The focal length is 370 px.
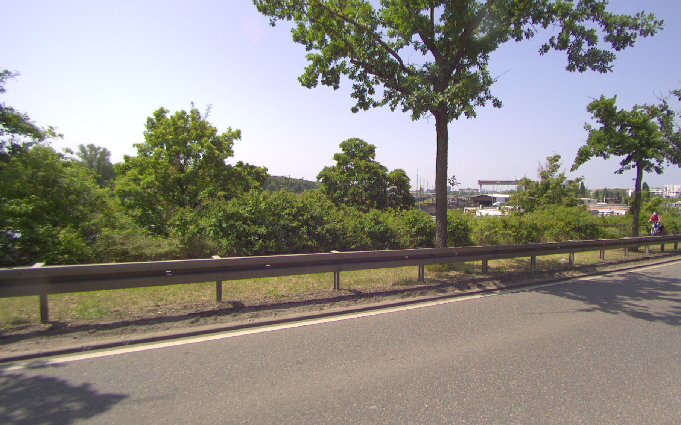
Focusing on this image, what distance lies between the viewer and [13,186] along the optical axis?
7.55 meters

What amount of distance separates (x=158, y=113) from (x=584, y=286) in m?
12.7

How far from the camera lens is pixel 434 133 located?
8342 mm

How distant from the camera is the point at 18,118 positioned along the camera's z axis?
26.6 feet

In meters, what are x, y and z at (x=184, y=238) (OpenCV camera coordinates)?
(-3.62, 0.58, 8.63)

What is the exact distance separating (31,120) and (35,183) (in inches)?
55.2

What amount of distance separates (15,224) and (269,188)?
18.4 ft

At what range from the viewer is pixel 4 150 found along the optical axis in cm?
894

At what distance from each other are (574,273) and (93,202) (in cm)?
1162

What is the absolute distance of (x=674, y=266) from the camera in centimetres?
1114

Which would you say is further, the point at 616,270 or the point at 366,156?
the point at 366,156

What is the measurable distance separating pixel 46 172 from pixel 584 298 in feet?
36.7

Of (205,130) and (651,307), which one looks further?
(205,130)

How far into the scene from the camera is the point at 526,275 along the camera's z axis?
833 centimetres

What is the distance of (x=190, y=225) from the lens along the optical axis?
31.6ft

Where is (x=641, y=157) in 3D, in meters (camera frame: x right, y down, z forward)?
(12.46, -2.19, 15.25)

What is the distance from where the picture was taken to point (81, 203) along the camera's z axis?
835 centimetres

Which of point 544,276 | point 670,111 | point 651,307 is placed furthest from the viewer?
point 670,111

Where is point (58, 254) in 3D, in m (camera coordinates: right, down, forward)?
(-5.51, 0.80, 7.27)

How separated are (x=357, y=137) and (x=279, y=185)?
30.0 feet

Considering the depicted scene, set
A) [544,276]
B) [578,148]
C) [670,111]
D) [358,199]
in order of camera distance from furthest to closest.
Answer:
[670,111] > [358,199] > [578,148] > [544,276]

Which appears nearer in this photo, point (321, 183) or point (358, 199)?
point (321, 183)

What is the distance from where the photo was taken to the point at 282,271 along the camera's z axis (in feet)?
18.0
